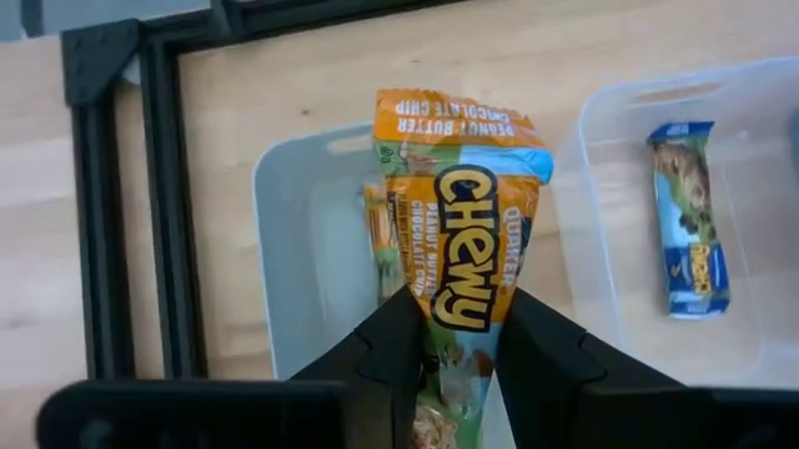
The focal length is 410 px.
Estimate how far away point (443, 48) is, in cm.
30.7
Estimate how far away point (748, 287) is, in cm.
28.1
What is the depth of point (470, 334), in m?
0.087
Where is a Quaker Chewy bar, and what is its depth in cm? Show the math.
Pixel: (697, 284)
Opposite edges: (679, 122), (699, 318)
Size in the image = √((699 − 679)² + (318 − 122)²) = 197 px
Real size ≈ 13.3 cm
Distance from the camera = focal length × real size ÷ size in the image = 410 × 13.3 ÷ 197 = 27.7 cm
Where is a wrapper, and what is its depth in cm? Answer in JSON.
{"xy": [465, 156], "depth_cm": 8.3}
